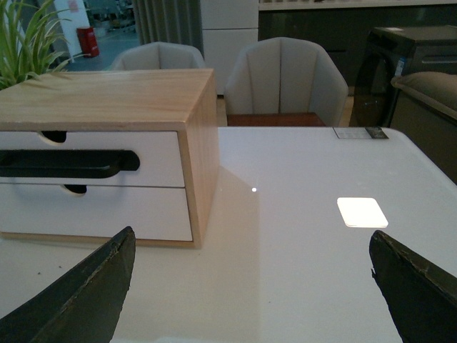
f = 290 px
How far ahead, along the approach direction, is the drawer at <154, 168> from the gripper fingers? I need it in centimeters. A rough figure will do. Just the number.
25

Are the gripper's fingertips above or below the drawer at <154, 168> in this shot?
below

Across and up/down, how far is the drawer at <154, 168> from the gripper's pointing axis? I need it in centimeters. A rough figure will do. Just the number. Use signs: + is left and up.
[10, -11]

